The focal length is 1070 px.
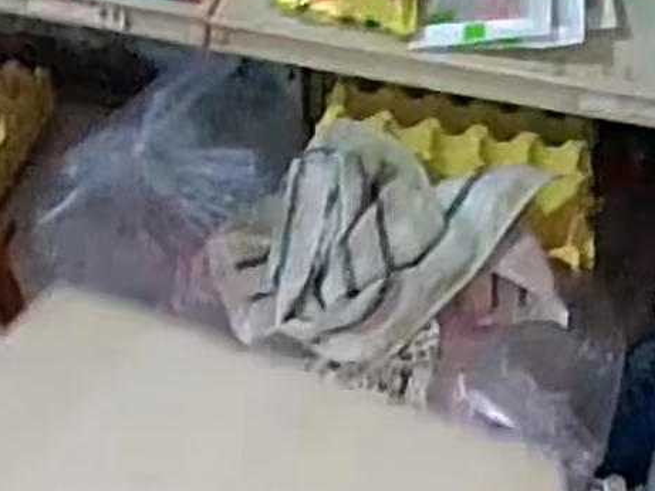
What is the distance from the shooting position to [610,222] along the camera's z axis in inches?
48.68

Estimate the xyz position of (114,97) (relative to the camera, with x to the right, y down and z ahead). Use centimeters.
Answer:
(-32.0, -22.3, 162.7)

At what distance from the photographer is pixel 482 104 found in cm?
109.5

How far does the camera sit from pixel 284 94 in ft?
4.807

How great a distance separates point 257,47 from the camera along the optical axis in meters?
1.044

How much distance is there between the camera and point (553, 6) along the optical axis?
3.245ft

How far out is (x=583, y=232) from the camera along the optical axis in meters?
0.997

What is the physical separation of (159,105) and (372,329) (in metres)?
0.621

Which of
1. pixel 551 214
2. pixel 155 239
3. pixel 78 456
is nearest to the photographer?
pixel 78 456

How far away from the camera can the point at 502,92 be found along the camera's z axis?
99.5 centimetres

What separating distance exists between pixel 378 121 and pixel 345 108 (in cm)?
4.4

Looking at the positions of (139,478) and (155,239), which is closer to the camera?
(139,478)

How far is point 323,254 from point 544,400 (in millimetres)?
245

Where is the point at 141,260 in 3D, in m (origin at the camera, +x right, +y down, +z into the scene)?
(-0.227, 0.018, 1.331)

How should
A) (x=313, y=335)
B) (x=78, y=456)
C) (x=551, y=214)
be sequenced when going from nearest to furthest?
(x=78, y=456), (x=313, y=335), (x=551, y=214)

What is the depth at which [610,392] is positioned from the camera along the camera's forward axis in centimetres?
101.6

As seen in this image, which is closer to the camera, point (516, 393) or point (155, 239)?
point (516, 393)

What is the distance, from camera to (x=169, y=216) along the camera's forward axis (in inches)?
52.66

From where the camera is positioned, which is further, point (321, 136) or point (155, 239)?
point (155, 239)

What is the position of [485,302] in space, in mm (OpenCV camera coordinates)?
(141, 52, 959)

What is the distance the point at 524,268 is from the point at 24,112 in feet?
2.778

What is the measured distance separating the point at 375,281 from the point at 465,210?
4.38 inches

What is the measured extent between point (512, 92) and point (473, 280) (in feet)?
0.608
